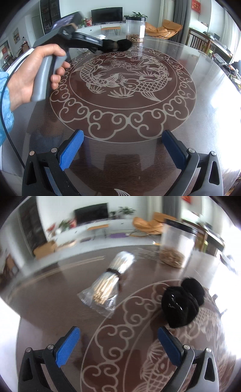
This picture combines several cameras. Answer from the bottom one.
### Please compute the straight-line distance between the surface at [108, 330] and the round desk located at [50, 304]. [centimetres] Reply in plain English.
The distance from the surface at [108, 330] to the round desk located at [50, 304] is 13.4 cm.

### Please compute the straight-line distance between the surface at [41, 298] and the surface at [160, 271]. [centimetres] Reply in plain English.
The distance from the surface at [41, 298] to the surface at [160, 271] is 28.5 cm.

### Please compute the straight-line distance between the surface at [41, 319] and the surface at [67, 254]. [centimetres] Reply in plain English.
The distance from the surface at [41, 319] to the surface at [67, 254] is 191.1 cm.

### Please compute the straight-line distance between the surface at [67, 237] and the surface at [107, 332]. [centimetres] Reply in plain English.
The distance from the surface at [67, 237] to the surface at [107, 332] is 279.0 cm.

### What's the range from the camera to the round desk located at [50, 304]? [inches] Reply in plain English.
The distance from the camera to the round desk located at [50, 304] is 6.0 in.

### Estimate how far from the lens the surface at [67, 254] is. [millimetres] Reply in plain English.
The camera is separated from the surface at [67, 254] by 1515 mm.

